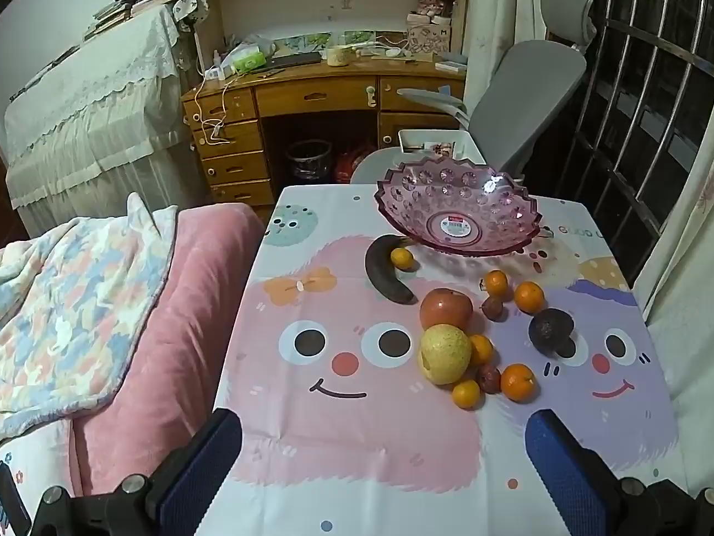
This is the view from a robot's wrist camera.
If this image were split down the middle into two tiles, which tile would hold the dark avocado, right or left?
Answer:
right
Looking at the front of a transparency of this image, is the dark avocado on the left or right of the blackened banana?
Answer:
right
